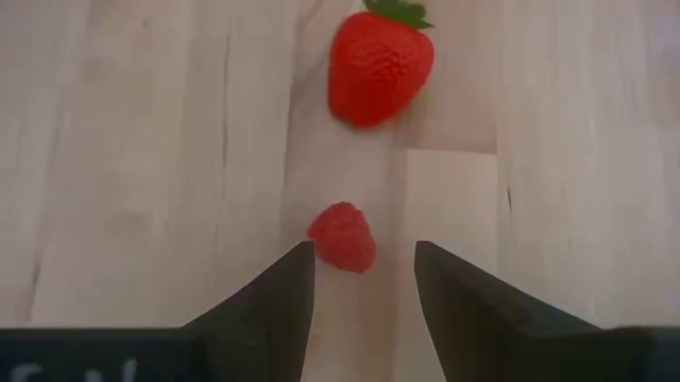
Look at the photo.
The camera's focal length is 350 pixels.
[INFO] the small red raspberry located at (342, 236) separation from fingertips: 2 cm
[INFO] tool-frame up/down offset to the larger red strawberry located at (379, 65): 6 cm up
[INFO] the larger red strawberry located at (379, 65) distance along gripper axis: 4 cm
